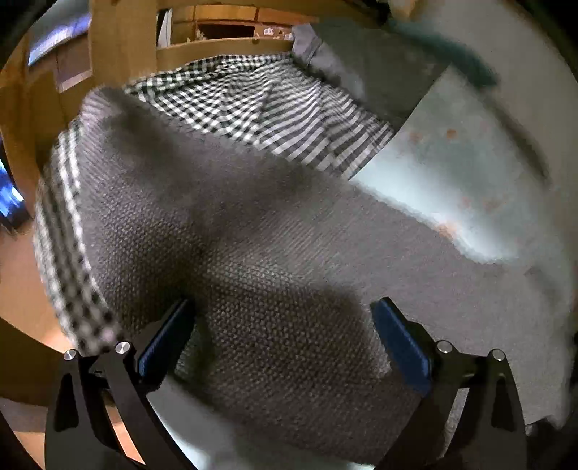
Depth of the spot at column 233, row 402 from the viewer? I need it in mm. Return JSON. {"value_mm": 79}
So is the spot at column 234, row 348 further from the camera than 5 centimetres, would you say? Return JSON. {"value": true}
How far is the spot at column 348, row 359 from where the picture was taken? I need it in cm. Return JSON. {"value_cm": 10.0}
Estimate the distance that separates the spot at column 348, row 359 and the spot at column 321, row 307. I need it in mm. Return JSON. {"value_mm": 32}
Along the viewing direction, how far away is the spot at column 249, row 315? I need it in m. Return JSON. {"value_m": 0.105}
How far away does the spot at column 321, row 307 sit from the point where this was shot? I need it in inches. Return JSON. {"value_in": 4.5}
